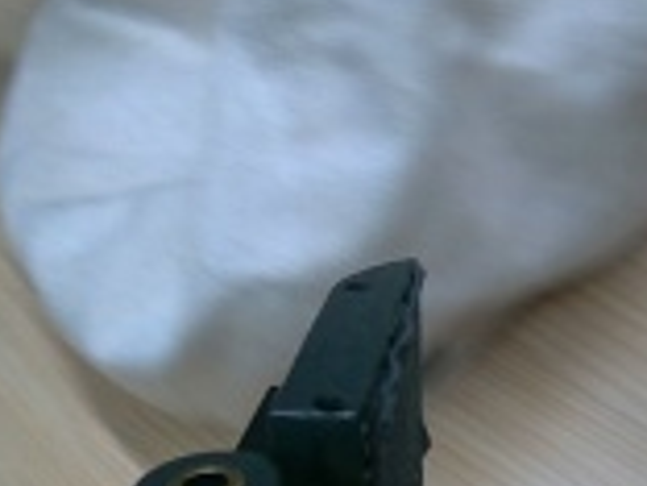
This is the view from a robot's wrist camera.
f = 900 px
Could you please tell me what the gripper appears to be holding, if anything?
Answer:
Nothing that can be seen
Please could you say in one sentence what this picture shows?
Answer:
It shows a dark gripper part in front of a pale, creased fabric item lying on a light wood-grain surface.
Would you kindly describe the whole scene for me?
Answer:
A large, whitish, soft-looking fabric item with creases and a rounded edge fills much of the view, resting on a light wood-grain surface. A dark gripper part reaches in from the bottom, and the picture is rather blurry.
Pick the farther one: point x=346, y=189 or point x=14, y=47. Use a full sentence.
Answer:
For point x=346, y=189 versus point x=14, y=47, the deeper object is point x=14, y=47.
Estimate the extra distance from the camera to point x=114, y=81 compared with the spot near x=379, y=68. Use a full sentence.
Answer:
Point x=114, y=81 is more remote from the camera than the spot near x=379, y=68 by 10.4 centimetres.
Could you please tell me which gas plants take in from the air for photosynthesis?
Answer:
Carbon dioxide
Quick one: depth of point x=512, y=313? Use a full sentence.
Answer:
From where the picture was taken, point x=512, y=313 is about 21.2 centimetres away.
